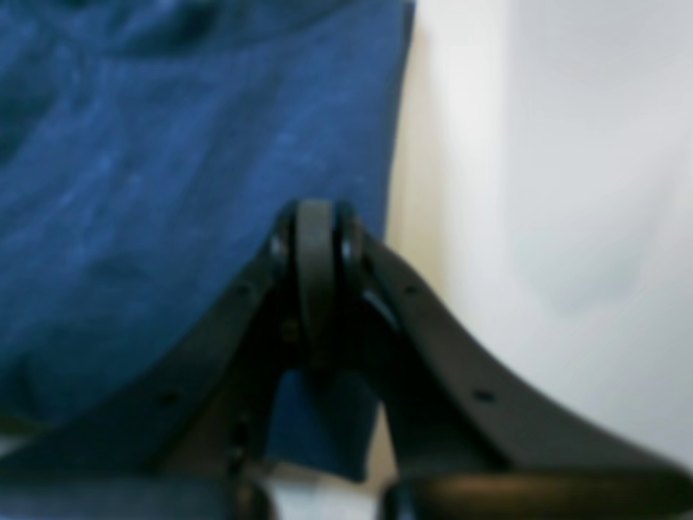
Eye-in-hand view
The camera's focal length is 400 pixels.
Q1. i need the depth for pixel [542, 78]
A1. Approximately 20 cm.

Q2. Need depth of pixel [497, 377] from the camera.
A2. The camera is 6 cm from pixel [497, 377].

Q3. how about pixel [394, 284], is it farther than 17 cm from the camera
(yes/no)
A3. no

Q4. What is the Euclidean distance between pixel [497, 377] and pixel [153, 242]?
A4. The distance is about 14 cm.

